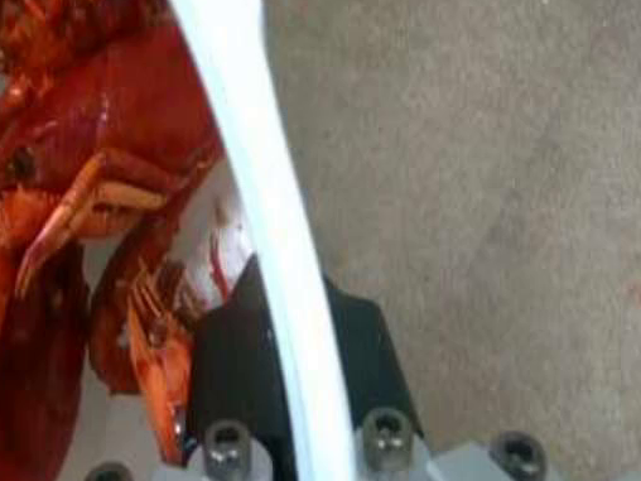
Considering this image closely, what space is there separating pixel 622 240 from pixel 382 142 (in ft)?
0.817

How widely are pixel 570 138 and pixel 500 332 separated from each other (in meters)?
0.167

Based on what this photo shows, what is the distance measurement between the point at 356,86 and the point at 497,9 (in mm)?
157

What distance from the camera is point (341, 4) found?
70.8cm

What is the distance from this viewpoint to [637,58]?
669 mm

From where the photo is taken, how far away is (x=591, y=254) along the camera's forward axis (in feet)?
2.213

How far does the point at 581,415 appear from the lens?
675 mm

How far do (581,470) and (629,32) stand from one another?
1.095 feet

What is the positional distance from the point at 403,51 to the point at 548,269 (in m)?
0.230

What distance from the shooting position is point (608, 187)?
674 mm

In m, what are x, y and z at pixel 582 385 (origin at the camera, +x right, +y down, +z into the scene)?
(0.261, 0.111, 0.674)

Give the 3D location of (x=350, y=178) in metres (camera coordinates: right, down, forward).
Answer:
(0.031, -0.053, 0.724)

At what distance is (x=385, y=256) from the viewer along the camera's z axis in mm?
723

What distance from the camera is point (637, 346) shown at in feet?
2.183

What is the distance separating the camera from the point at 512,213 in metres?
0.691

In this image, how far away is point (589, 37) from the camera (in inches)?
26.63

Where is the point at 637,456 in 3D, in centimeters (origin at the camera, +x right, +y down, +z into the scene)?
(30.9, 16.1, 66.5)

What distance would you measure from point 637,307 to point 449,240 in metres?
0.183
